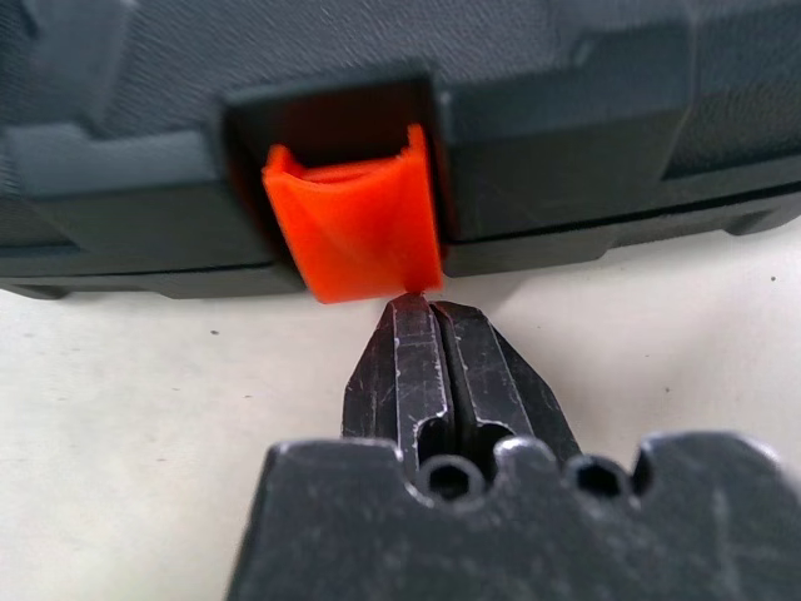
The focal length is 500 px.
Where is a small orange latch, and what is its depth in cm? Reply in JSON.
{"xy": [357, 219], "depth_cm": 7.5}
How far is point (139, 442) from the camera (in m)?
0.116
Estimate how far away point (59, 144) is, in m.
0.070
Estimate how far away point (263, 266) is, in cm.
9.2
